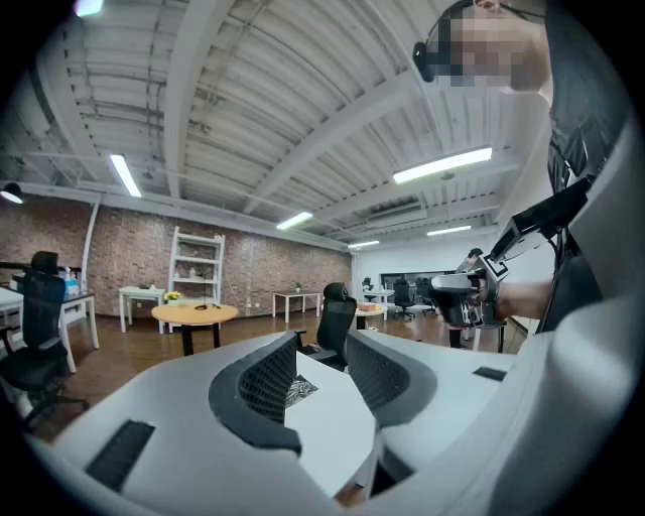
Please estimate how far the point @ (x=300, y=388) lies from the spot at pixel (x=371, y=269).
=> 6.25 m
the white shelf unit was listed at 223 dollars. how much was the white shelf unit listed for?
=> it was listed at 223 dollars.
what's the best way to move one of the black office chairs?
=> hold it by the backrest and roll it slowly across the floor, keeping clear of the table legs.
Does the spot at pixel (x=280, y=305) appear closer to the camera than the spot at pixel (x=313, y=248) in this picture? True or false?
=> True
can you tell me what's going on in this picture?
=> it's a wide fisheye view of a big room with a brick wall, white ceiling beams, desks and black office chairs, with a person close by on the right and someone else further back.
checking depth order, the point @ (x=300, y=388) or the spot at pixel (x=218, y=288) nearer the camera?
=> The point @ (x=300, y=388)
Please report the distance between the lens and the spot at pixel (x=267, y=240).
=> 4.36 m
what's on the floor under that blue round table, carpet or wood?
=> wood, but the round table's top is light orange-tan, not blue
